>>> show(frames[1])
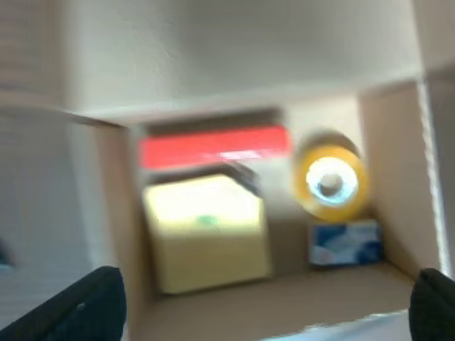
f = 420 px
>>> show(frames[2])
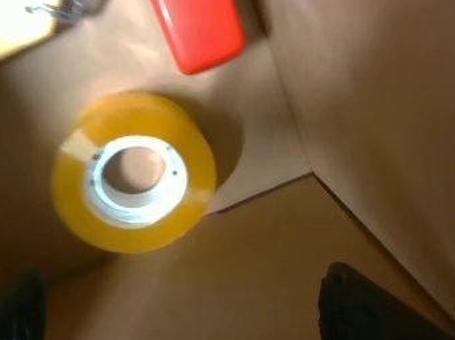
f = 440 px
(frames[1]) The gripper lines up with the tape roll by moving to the right.
